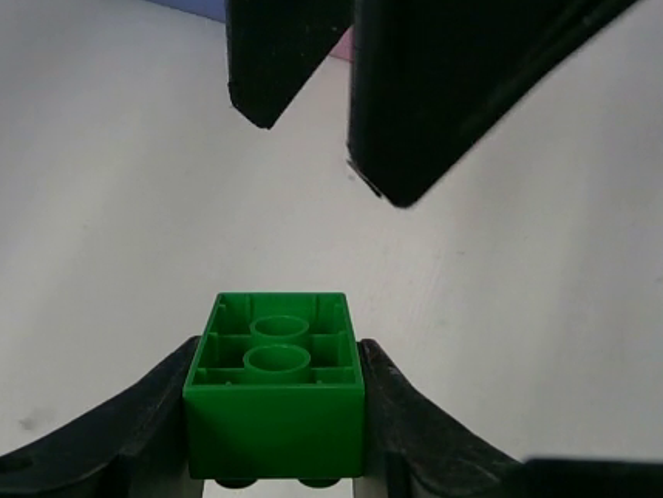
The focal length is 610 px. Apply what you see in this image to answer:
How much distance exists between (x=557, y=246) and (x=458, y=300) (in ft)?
0.259

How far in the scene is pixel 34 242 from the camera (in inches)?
17.00

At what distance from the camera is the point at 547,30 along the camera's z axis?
0.085 metres

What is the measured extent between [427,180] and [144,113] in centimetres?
43.0

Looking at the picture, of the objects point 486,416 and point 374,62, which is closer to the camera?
point 374,62

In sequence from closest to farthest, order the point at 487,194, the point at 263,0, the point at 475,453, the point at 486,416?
the point at 475,453, the point at 263,0, the point at 486,416, the point at 487,194

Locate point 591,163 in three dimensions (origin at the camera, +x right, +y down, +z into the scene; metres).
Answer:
(0.185, -0.061, 0.444)

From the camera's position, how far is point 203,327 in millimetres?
399

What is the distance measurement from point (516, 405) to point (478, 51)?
325 mm

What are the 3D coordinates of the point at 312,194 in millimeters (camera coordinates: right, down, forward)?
(-14, -39, 441)

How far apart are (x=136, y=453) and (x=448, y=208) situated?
14.75 inches

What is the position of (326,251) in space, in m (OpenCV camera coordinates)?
(-0.004, 0.002, 0.421)

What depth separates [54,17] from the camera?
0.528 m

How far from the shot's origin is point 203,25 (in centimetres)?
51.6

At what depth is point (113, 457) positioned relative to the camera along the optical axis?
0.244 feet

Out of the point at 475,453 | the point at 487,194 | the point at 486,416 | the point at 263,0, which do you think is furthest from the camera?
the point at 487,194

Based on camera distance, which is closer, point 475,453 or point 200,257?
point 475,453

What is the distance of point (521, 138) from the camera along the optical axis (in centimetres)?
45.5

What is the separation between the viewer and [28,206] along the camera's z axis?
1.461ft

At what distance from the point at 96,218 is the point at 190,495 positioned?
1.188 feet

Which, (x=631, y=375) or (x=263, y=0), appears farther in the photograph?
(x=631, y=375)

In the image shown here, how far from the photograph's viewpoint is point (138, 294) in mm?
411
